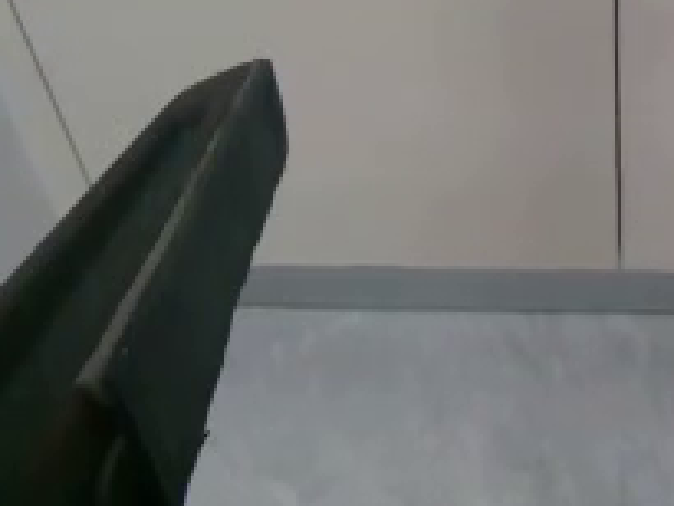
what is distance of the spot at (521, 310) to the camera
100.5 cm

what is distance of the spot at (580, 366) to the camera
95.4 cm

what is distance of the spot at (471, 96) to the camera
76.9 cm

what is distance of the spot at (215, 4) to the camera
75.1 cm

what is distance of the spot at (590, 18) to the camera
69.7 cm

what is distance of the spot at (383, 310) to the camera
103.9 cm

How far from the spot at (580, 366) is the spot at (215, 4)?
45.0 cm

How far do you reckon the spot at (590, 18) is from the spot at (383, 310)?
41.9 cm

